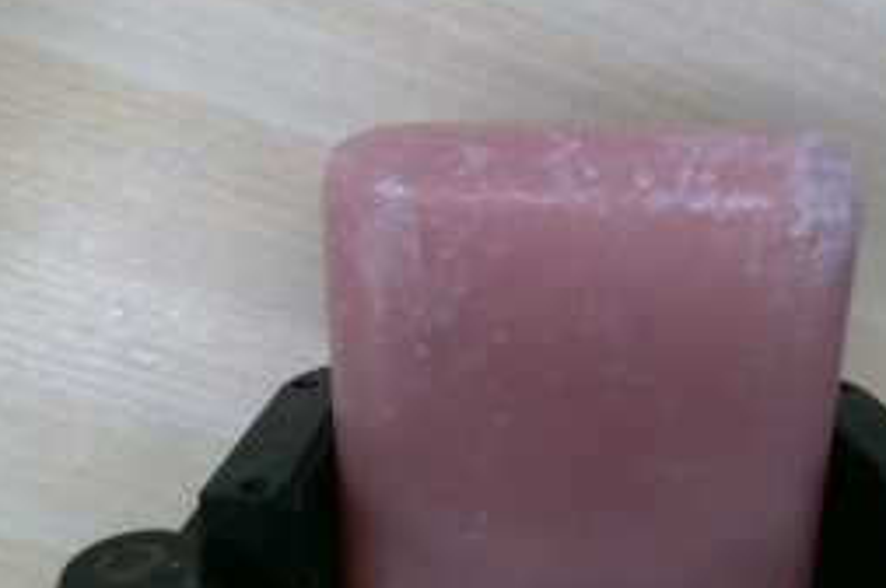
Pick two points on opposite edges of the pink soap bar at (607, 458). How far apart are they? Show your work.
Actual span ~ 4.9 cm
Edges: (341, 458), (824, 458)
Apparent span = 824 - 341 = 483 px
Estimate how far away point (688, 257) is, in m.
0.068
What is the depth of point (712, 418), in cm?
7.2
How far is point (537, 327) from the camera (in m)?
0.070
